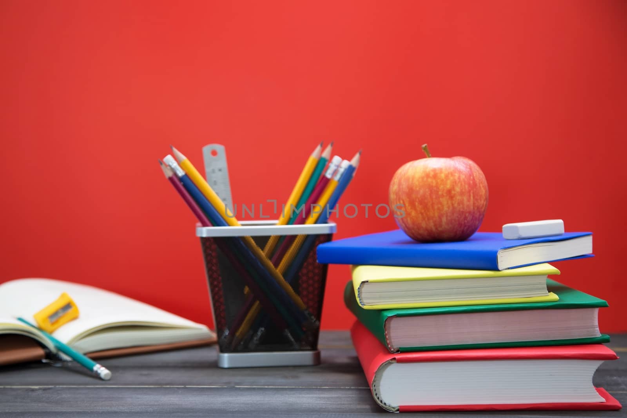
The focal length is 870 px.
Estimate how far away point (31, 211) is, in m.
0.998
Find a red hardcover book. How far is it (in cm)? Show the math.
Location: (484, 378)
Edges: (363, 370), (619, 404)
Span in the image = √((619 - 363)² + (404 - 370)²) = 258 px
True span ≈ 17.5 cm
Depth = focal length · true span / span in the image = 870 · 17.5 / 258 = 59.0 cm
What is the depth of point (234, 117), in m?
0.969
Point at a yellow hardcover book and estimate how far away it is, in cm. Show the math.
Location: (449, 286)
Edges: (353, 286), (558, 272)
Span in the image = √((558 - 353)² + (286 - 272)²) = 205 px
True span ≈ 14.3 cm
Depth = focal length · true span / span in the image = 870 · 14.3 / 205 = 60.7 cm
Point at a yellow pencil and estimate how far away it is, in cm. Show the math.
Location: (300, 239)
Edges: (239, 334), (358, 152)
Span in the image = √((358 - 239)² + (334 - 152)²) = 217 px
True span ≈ 18.4 cm
Depth = focal length · true span / span in the image = 870 · 18.4 / 217 = 73.8 cm
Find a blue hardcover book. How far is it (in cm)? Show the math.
Location: (454, 252)
Edges: (319, 252), (590, 250)
Span in the image = √((590 - 319)² + (252 - 250)²) = 271 px
True span ≈ 20.0 cm
Depth = focal length · true span / span in the image = 870 · 20.0 / 271 = 64.2 cm
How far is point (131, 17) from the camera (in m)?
0.976
